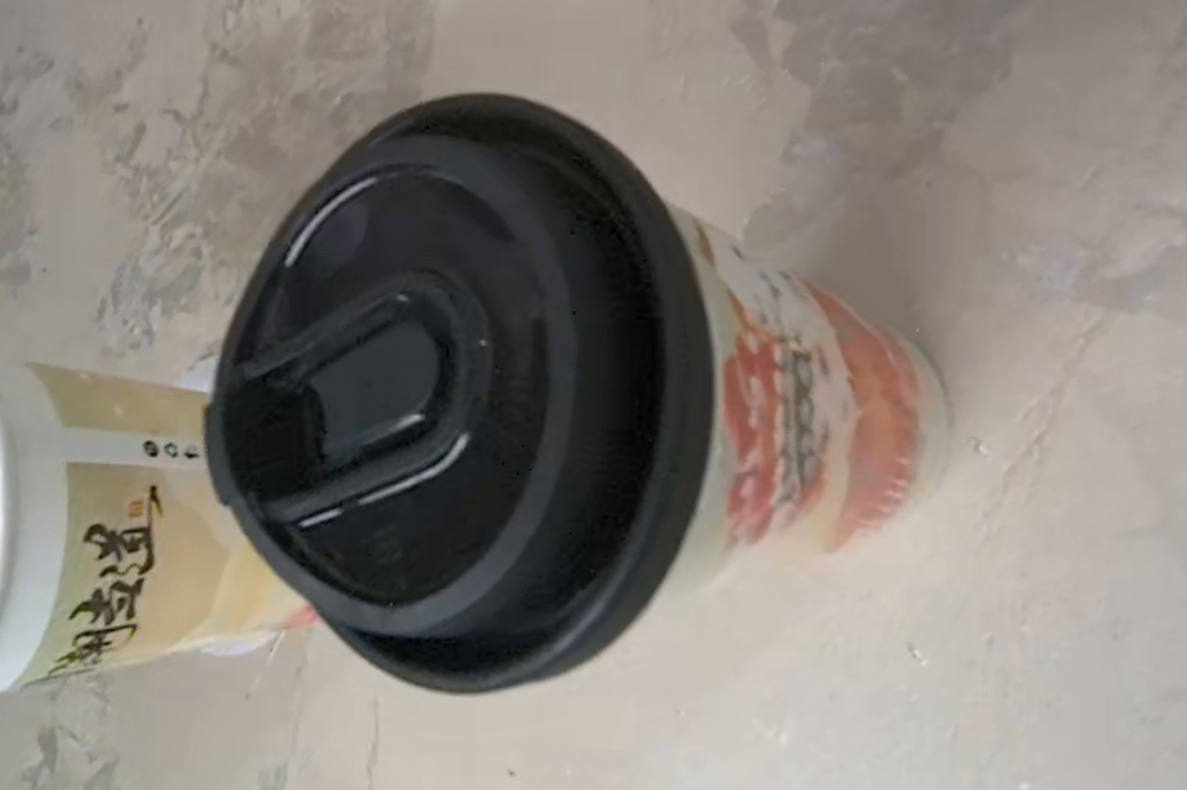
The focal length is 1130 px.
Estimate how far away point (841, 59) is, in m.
0.34
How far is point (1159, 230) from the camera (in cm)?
28.0
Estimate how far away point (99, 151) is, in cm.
56.2
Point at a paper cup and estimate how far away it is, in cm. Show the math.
Pixel: (30, 534)
Edges: (1, 362), (81, 670)
Span in the image = √((81 − 1)² + (670 − 362)²) = 318 px
Actual span ≈ 7.4 cm
Distance from the camera = focal length × actual span / span in the image = 1130 × 7.4 / 318 = 26.3 cm
